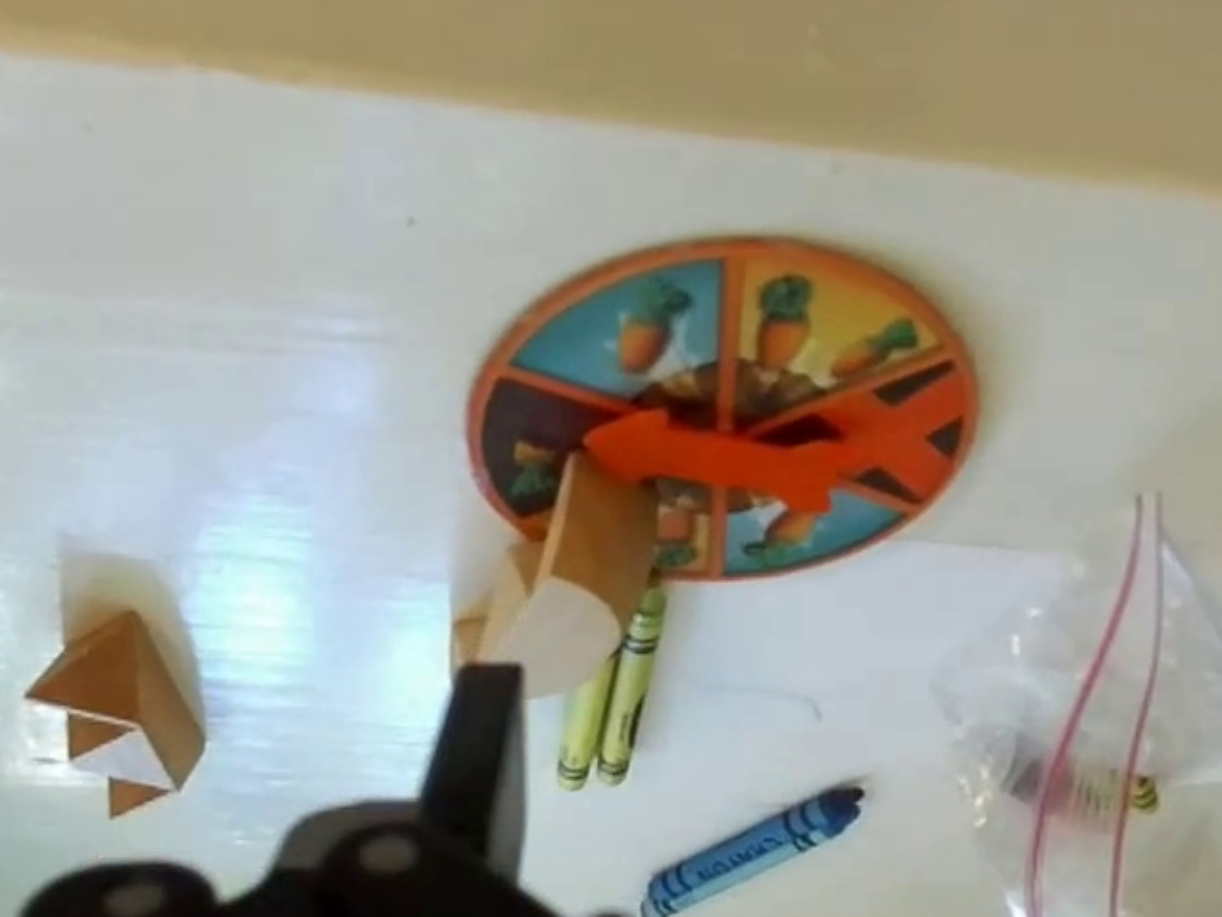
**Question:** Which direction, left or right, should a viewer glance to move from the block seen at (104, 683) over to the blue crayon seen at (821, 817) in this picture?
**Answer:** right

**Question:** Project the centers of the block seen at (104, 683) and the slim yellow-green crayon seen at (615, 741) onto the image's horizontal axis. Which end of the resulting interval, right or left, comes from the slim yellow-green crayon seen at (615, 741)?
**Answer:** right

**Question:** Working leftmost-first in the camera view, which should be grasped before the other, the slim yellow-green crayon seen at (615, 741) or the blue crayon seen at (821, 817)?
**Answer:** the slim yellow-green crayon

